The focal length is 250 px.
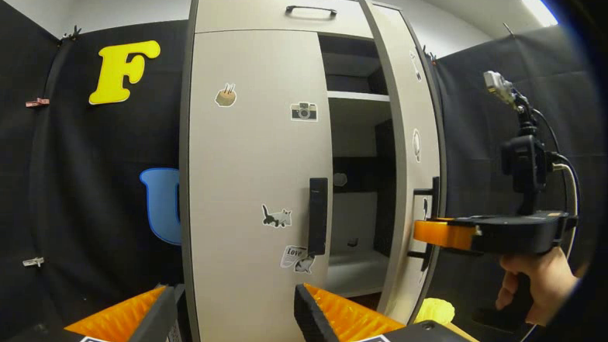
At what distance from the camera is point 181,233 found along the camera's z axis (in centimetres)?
39.1

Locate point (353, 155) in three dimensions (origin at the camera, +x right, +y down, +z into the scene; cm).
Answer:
(15.8, -5.5, 78.8)

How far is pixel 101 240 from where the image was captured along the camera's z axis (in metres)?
0.634

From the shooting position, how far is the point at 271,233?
0.427 m

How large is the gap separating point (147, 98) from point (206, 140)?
525mm

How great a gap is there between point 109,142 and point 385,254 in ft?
3.285

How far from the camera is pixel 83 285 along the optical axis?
1.898 feet

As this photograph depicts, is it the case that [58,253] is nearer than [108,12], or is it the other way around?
[58,253]

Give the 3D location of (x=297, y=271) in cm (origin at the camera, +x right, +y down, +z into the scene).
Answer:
(-0.4, 21.1, 43.9)

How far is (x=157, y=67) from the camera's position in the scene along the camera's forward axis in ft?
2.376

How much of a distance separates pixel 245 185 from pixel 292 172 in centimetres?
8.5

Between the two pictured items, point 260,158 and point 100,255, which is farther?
point 100,255

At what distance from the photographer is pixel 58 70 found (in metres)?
0.541

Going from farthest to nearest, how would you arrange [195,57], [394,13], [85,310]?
[85,310] → [394,13] → [195,57]

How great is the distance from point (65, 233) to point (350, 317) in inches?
39.15

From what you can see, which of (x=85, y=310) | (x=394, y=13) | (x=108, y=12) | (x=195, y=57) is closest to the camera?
(x=195, y=57)

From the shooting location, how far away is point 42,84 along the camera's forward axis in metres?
0.487

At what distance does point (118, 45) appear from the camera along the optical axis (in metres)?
0.663

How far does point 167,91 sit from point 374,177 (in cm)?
76.9

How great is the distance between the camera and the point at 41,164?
51.4 centimetres

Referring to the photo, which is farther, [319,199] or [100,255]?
[100,255]

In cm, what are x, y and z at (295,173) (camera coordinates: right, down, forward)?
(-1.5, 0.5, 43.6)

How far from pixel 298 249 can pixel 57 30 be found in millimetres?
1412
